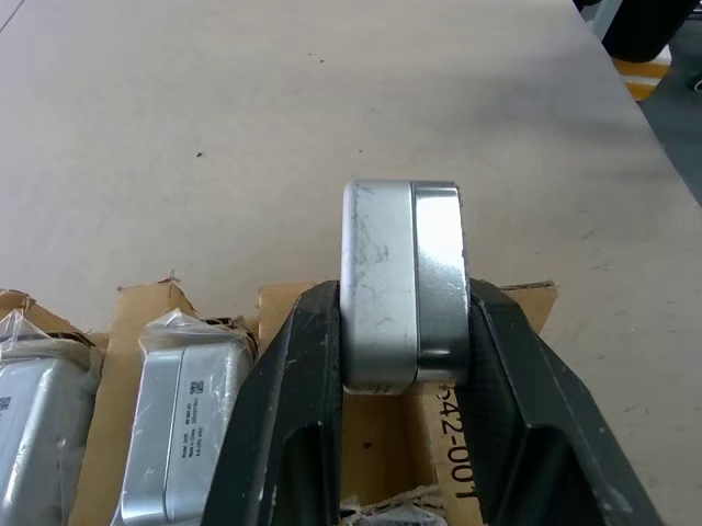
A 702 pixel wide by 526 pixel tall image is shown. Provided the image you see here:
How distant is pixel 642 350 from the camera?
0.496ft

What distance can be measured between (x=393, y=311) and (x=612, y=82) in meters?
0.24

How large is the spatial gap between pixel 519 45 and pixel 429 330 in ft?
0.82

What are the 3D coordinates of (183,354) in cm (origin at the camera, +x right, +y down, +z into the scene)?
(-4.2, 2.3, 11.0)

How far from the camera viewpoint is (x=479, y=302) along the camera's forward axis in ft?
0.25

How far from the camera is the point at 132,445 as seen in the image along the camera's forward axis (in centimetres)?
9.8

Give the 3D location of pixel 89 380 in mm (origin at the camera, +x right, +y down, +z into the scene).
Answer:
(-69, 31, 113)

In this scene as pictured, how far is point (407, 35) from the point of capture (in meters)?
0.26

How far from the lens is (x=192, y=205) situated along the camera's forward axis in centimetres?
18.5

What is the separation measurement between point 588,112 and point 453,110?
72 mm

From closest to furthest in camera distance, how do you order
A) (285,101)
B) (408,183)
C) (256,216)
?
(408,183), (256,216), (285,101)

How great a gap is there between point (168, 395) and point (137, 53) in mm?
225

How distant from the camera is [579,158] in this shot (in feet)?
0.68

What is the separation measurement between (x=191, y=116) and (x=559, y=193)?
18.1cm

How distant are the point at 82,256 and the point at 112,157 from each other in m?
0.06

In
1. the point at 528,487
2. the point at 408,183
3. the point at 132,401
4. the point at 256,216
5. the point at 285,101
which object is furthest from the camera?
the point at 285,101

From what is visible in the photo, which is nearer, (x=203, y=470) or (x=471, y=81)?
(x=203, y=470)

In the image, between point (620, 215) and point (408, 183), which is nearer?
point (408, 183)

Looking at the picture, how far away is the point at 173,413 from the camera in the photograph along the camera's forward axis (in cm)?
10.1

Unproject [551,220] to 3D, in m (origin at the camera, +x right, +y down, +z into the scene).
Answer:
(0.085, -0.019, 0.184)

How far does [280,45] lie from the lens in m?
0.25

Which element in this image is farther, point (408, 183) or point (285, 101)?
point (285, 101)

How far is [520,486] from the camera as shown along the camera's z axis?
0.06 meters
